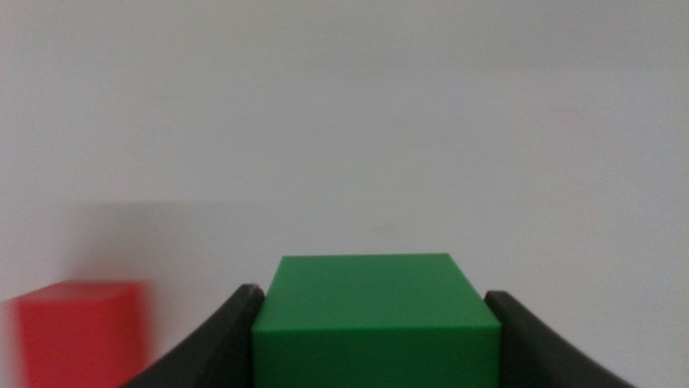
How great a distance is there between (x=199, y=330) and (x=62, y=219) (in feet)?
0.785

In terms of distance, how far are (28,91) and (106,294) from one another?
5.27 inches

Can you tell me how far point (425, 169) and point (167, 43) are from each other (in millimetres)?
170

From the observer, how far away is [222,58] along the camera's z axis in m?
0.288

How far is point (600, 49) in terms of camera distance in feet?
0.958

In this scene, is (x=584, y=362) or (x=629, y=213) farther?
(x=629, y=213)

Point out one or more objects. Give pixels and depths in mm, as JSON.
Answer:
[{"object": "blurred red block", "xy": [74, 331], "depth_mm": 226}]

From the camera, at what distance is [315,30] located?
0.289 m

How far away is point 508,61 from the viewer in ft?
0.955

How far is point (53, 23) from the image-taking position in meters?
0.287

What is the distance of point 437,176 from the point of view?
0.958 feet

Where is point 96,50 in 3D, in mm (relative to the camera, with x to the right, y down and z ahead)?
(-146, -84, 287)

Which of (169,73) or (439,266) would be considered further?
(169,73)

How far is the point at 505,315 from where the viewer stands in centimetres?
10.1

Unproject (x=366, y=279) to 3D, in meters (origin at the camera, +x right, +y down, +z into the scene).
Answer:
(0.006, 0.026, 0.147)

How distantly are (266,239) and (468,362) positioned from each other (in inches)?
7.77

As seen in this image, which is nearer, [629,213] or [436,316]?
[436,316]

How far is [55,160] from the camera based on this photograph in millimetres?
288
